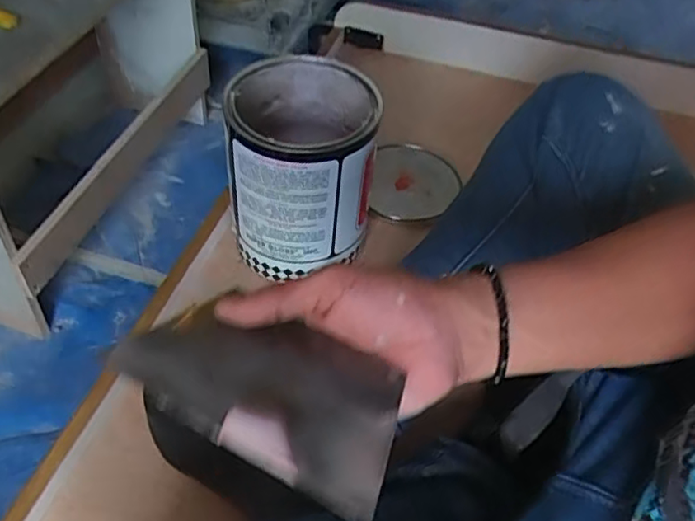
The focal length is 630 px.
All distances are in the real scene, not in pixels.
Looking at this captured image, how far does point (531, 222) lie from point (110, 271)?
2.902 ft

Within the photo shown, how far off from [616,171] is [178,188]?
1.016 m

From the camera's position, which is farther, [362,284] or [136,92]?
[136,92]

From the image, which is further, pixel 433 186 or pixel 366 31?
pixel 366 31

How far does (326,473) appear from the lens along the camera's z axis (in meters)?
0.266

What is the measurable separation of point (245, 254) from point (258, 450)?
484mm

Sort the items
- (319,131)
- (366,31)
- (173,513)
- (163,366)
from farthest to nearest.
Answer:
(366,31) → (319,131) → (173,513) → (163,366)

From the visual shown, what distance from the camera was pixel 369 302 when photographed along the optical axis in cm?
32.8

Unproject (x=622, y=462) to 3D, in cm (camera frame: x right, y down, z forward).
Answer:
(18.3, 13.5, 42.9)

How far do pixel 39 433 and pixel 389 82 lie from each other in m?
0.778

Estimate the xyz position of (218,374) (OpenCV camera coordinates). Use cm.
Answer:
(-6.2, 5.5, 30.0)

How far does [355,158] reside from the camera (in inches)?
24.08

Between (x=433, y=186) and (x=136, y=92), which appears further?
(x=136, y=92)

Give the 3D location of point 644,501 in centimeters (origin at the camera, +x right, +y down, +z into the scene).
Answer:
(17.8, 14.5, 38.6)

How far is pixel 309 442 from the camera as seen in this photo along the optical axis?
278 millimetres

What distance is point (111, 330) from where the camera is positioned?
3.579ft

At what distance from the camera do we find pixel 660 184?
53.0 cm

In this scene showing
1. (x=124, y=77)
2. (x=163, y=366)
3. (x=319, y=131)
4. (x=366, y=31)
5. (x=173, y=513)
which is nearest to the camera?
(x=163, y=366)

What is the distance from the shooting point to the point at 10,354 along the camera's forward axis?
1.040m

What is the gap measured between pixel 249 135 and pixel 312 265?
0.175 metres

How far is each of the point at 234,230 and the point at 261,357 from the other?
1.478 ft

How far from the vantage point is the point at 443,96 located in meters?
1.025

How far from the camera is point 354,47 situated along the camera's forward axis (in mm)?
1032
